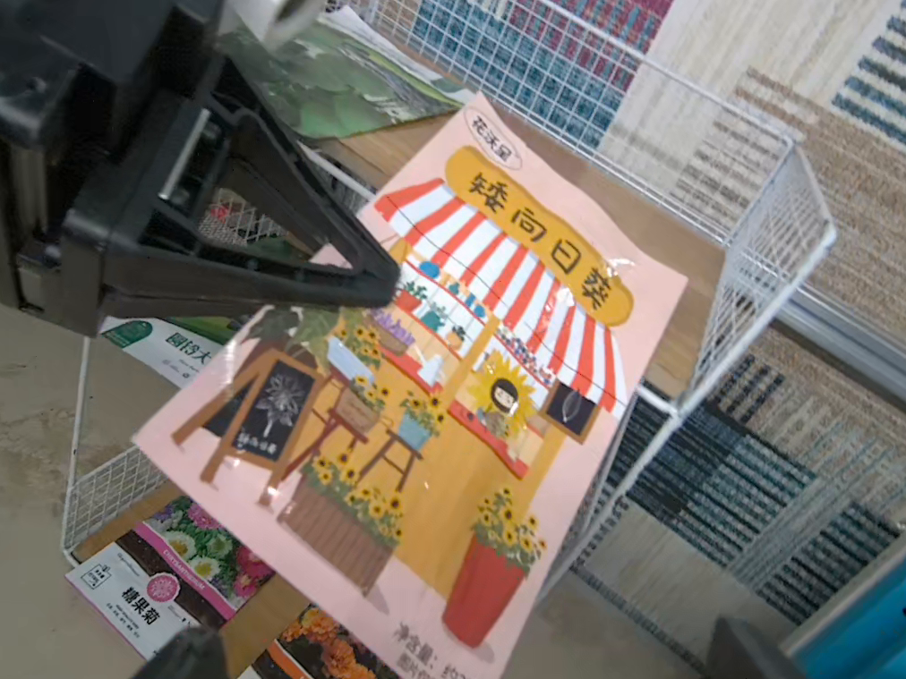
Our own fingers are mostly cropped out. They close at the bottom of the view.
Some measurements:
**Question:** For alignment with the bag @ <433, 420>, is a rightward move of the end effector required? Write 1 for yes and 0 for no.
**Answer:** 0

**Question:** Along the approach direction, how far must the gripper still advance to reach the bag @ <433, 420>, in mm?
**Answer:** 98

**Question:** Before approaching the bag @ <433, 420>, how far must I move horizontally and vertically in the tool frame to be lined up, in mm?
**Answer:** left: 12; down: 26

